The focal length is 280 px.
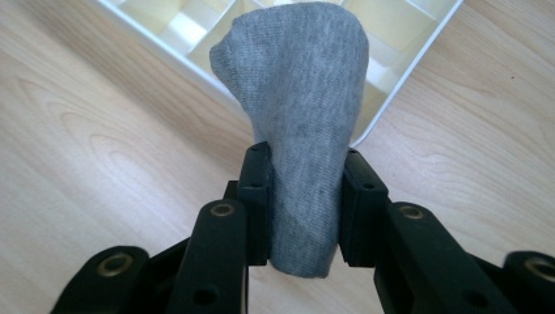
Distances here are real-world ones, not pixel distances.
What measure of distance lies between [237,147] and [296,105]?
0.14 metres

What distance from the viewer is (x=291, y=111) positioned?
3.29 inches

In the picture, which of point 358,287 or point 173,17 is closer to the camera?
point 358,287

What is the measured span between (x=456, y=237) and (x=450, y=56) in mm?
148

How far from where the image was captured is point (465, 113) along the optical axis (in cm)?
23.1

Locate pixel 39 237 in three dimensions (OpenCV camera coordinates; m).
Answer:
(-0.177, 0.060, 0.211)

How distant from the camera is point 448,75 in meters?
0.23

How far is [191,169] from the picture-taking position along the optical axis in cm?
21.9

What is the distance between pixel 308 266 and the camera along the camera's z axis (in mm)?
84

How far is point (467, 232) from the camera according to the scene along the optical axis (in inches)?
8.57

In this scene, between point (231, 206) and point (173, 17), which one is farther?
point (173, 17)

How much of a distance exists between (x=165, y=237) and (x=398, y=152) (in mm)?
191

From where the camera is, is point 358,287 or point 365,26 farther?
point 365,26

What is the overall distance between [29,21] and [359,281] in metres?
0.34

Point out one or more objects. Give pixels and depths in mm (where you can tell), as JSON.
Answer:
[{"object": "rolled grey sock", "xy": [299, 130], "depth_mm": 83}, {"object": "box", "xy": [196, 63]}]

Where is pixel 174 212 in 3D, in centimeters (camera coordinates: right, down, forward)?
(-7.7, 4.1, 21.5)

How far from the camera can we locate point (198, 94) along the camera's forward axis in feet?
0.74

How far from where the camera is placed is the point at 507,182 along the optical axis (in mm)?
225
